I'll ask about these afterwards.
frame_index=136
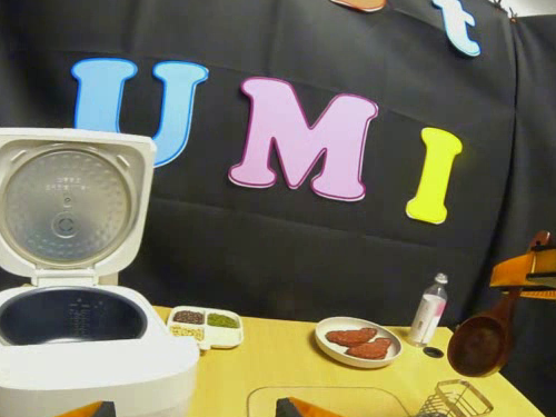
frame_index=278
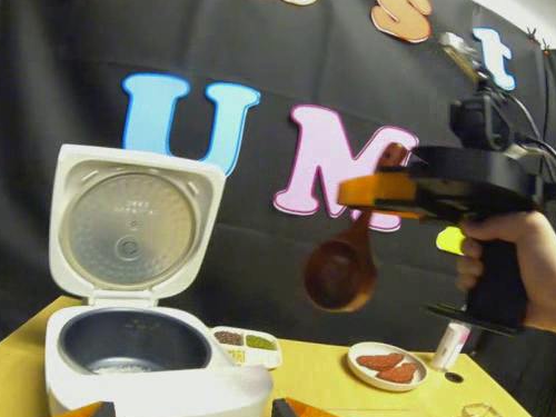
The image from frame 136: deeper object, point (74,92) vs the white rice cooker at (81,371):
Point (74,92)
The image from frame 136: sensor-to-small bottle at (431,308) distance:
751 millimetres
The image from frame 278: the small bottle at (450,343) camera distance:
753 millimetres
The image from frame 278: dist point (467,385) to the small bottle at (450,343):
138 millimetres
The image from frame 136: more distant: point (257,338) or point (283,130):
Point (283,130)
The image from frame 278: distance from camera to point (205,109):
828 millimetres
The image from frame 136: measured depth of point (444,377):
633 millimetres
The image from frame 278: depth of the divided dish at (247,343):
736 millimetres
